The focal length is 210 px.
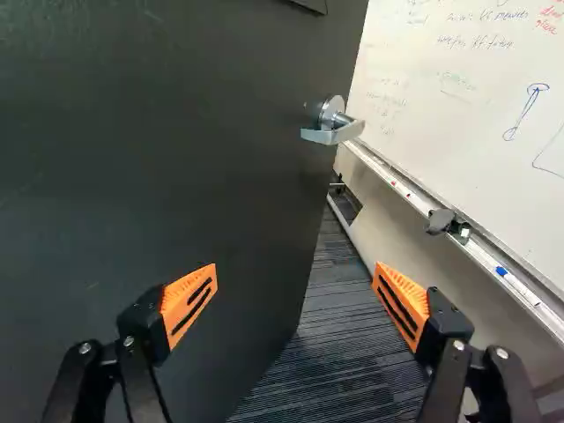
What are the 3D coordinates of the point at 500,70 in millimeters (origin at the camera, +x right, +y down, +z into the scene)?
(613, -439, 582)

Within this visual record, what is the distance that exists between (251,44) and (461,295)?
3.557 feet

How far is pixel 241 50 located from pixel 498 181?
778mm

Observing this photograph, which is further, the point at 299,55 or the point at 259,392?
the point at 259,392

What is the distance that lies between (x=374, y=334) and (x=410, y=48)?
1370mm

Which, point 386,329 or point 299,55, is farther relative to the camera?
point 386,329

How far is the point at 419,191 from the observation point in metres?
0.90

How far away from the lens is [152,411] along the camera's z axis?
0.248 feet

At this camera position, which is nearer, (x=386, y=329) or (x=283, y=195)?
(x=283, y=195)

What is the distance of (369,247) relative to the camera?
4.739 ft

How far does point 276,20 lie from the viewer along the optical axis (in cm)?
24.6

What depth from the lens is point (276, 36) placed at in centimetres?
25.5

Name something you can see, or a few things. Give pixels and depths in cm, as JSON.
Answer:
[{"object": "marker tray", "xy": [485, 259], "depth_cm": 61.4}, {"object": "silver lever handle", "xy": [339, 132], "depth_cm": 34.4}, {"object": "whiteboard", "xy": [458, 88], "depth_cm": 70.7}]

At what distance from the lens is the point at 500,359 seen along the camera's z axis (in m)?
0.09

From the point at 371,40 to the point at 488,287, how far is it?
1368 mm

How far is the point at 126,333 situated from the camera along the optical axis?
0.10m

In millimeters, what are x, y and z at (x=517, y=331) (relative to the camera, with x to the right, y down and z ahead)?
(738, 359, 645)

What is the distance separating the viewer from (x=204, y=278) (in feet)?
0.56
